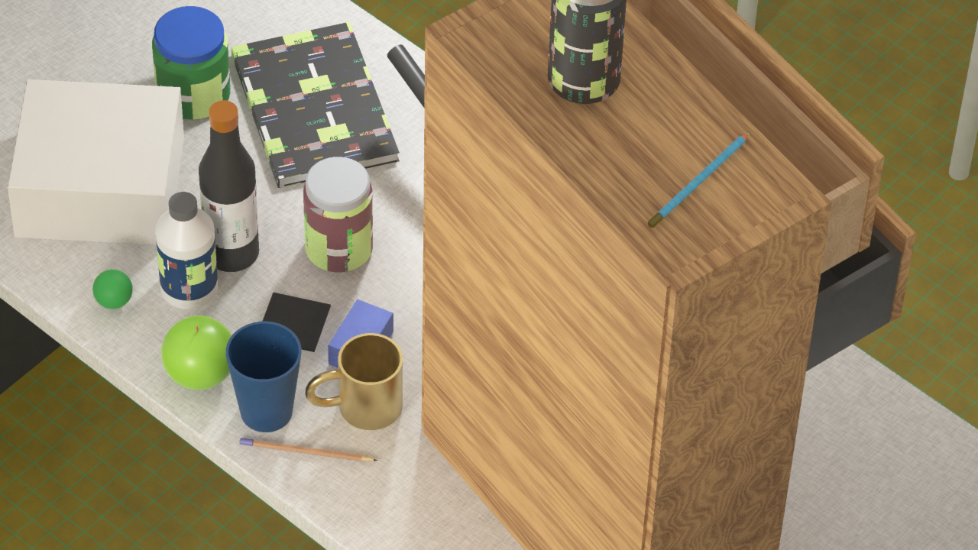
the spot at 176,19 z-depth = 3.88 m
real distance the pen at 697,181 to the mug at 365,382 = 0.65 m
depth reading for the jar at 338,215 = 3.72 m
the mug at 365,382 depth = 3.61 m
